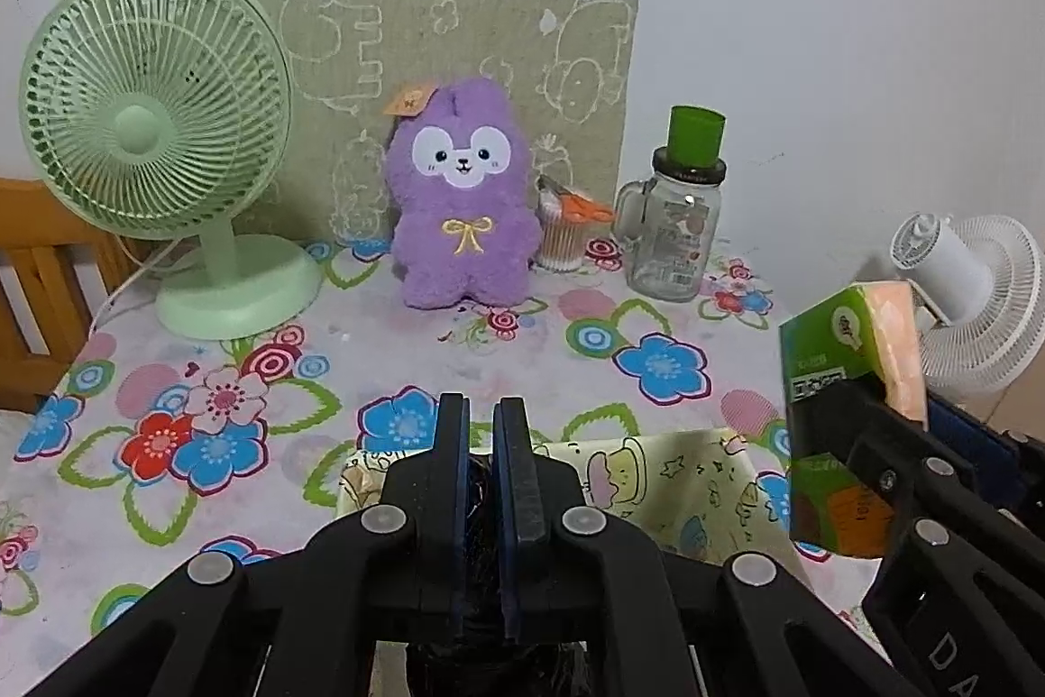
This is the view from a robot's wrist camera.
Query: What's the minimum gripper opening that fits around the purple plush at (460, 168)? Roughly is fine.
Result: 122 mm
